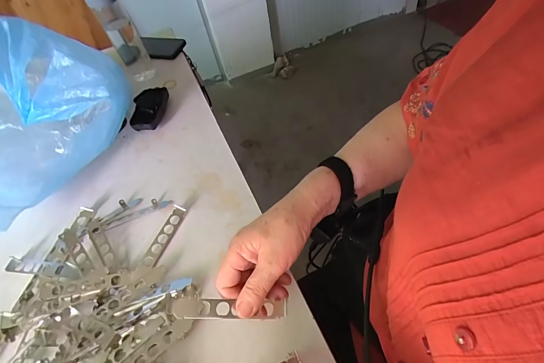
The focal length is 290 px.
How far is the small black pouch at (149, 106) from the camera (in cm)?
57.8
